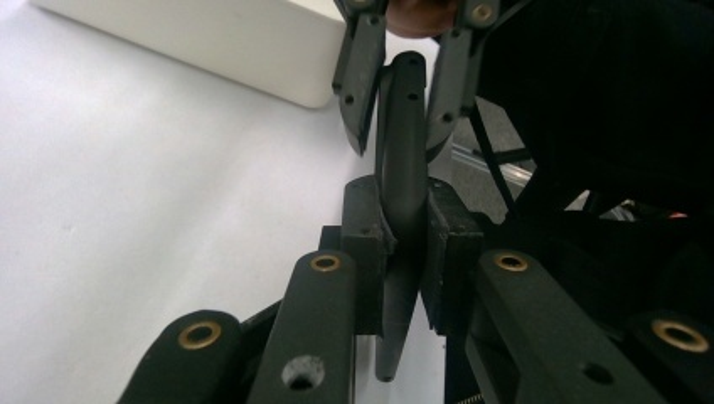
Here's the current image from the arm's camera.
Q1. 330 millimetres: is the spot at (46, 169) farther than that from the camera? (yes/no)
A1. No.

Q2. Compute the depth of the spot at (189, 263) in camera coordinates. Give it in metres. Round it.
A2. 0.23 metres.

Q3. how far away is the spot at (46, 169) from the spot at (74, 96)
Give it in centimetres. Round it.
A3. 7 centimetres.

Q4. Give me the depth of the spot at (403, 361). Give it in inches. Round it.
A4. 9 inches.

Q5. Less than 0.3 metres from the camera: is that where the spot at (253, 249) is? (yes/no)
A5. Yes.

